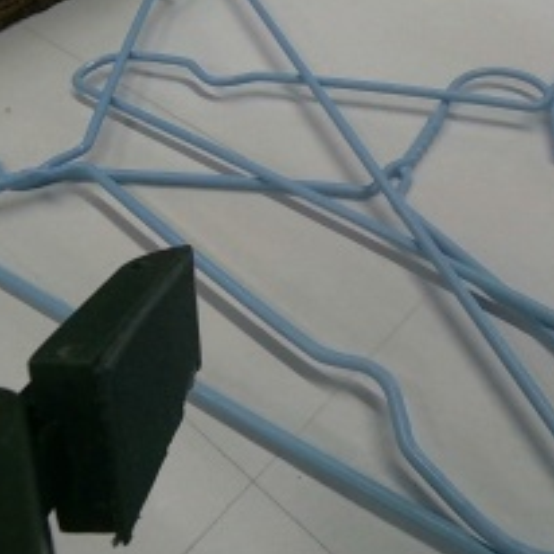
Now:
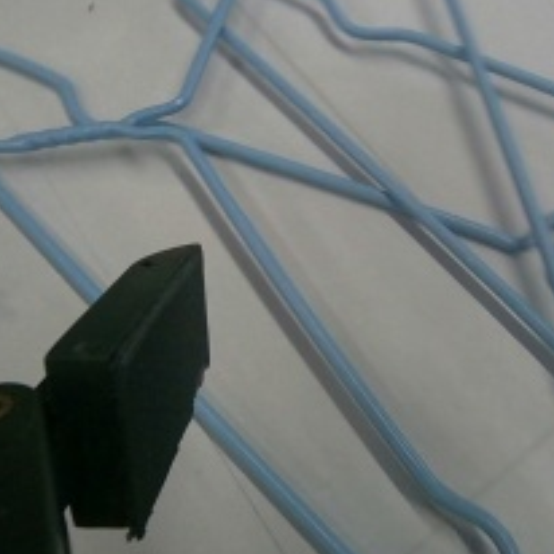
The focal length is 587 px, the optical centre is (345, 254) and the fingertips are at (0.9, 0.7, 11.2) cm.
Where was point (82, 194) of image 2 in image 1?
[12, 231]
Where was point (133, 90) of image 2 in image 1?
[46, 153]
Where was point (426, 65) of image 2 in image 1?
[278, 96]
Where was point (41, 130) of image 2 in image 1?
out of view
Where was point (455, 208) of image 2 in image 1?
[314, 176]
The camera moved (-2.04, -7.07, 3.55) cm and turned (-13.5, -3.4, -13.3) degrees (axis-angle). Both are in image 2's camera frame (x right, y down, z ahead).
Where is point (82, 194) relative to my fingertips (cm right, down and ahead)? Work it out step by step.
Match in image 1: (12, 231)
Lens distortion: small
Corrected for the turn = (12, 231) rotated by (13.5, 3.4, 13.3) degrees = (71, 17)
Parallax in y = 17 - 194 = -177 px
Pixels from centre = 17 - 254 = -237 px
Depth = (focal length × move down - pixels from centre × move ahead) / parallax = (587 × (-7.07) - (-237) × 3.55) / (-177) = (-4150.09 - (-841.35)) / (-177) = -3308.74 / (-177) = 18.7 cm
Right of the camera = (x - centre x) × depth / focal length = (82 - 345) × 18.7 / 587 = -8.4 cm
Down from the camera = (y - centre y) × depth / focal length = (194 - 254) × 18.7 / 587 = -1.9 cm
Offset = (right, down, depth) - fingertips = (-8.4, -1.9, 18.7) - (0.9, 0.7, 11.2) = (-9.3, -2.6, 7.5) cm
Between the fingers? no
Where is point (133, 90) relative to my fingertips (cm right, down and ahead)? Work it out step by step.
Match in image 1: (46, 153)
Lens distortion: small
Corrected for the turn = (46, 153) rotated by (13.5, 3.4, 13.3) degrees = (114, -61)
Parallax in y = -61 - 90 = -151 px
Pixels from centre = -61 - 254 = -315 px
Depth = (focal length × move down - pixels from centre × move ahead) / parallax = (587 × (-7.07) - (-315) × 3.55) / (-151) = (-4150.09 - (-1118.25)) / (-151) = -3031.84 / (-151) = 20.1 cm
Right of the camera = (x - centre x) × depth / focal length = (133 - 345) × 20.1 / 587 = -7.3 cm
Down from the camera = (y - centre y) × depth / focal length = (90 - 254) × 20.1 / 587 = -5.6 cm
Offset = (right, down, depth) - fingertips = (-7.3, -5.6, 20.1) - (0.9, 0.7, 11.2) = (-8.2, -6.3, 8.9) cm
Between the fingers? no
